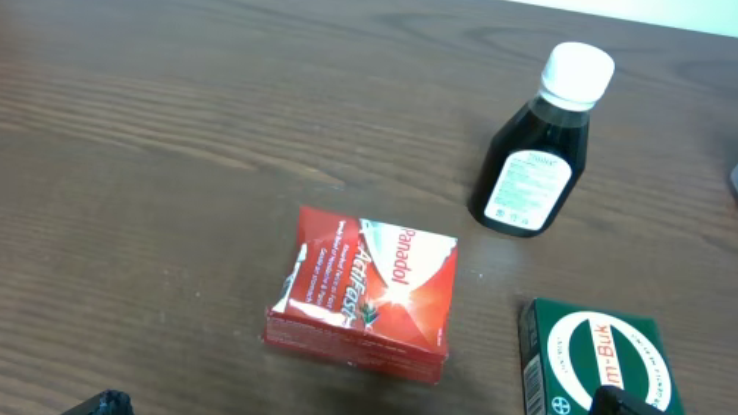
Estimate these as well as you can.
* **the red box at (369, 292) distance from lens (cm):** 22
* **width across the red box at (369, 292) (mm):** 76
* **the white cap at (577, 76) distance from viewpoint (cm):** 23
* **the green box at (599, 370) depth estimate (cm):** 21
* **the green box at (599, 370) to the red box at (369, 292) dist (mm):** 110
